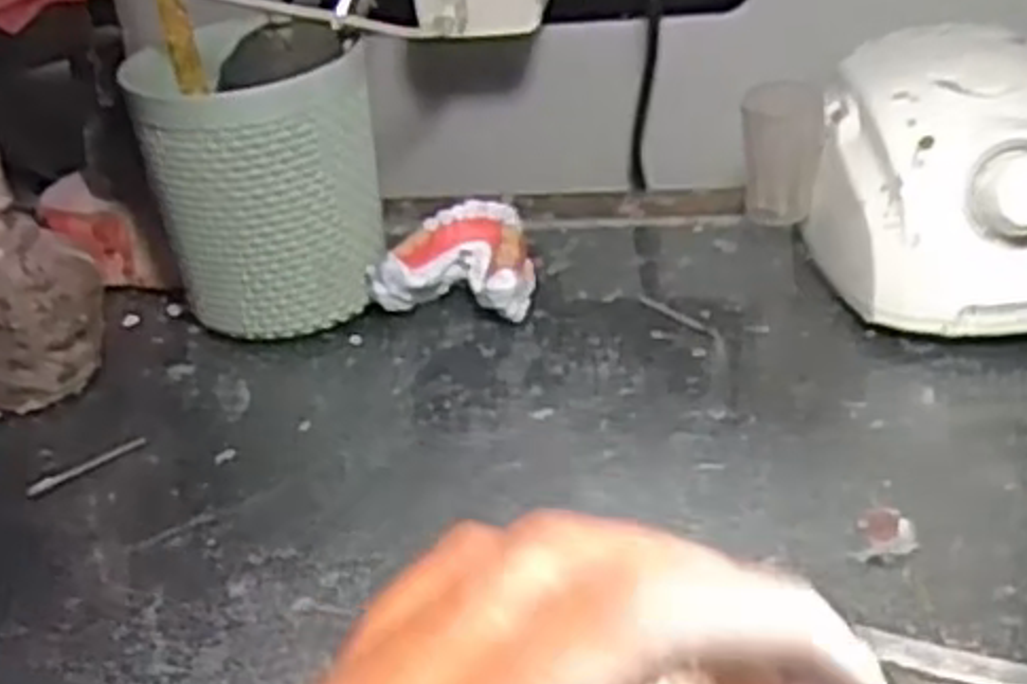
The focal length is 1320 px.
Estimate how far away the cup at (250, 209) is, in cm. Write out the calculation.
Opposite edges: (250, 88), (250, 340)
True span ≈ 10.6 cm
Span in the image = 340 - 88 = 252 px
Depth = focal length × true span / span in the image = 1320 × 10.6 / 252 = 55.5 cm
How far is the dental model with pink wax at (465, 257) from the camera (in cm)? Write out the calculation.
Opposite edges: (369, 271), (536, 271)
True span ≈ 7.1 cm
Span in the image = 536 - 369 = 167 px
Depth = focal length × true span / span in the image = 1320 × 7.1 / 167 = 56.1 cm
